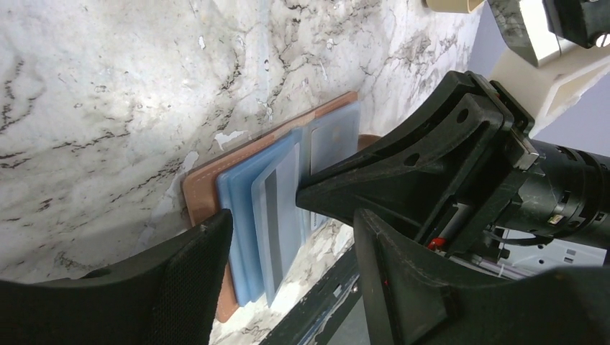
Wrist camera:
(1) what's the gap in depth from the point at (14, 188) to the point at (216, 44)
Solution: 1.6 in farther.
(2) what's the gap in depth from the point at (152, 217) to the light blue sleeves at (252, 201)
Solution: 1.3 in farther.
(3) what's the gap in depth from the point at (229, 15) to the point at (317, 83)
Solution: 2.7 in farther.
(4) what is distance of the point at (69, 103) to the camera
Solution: That's 3.7 in.
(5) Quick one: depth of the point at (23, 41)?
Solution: 3.2 in or so.
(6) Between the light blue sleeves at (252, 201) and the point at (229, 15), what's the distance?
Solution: roughly 3.4 in
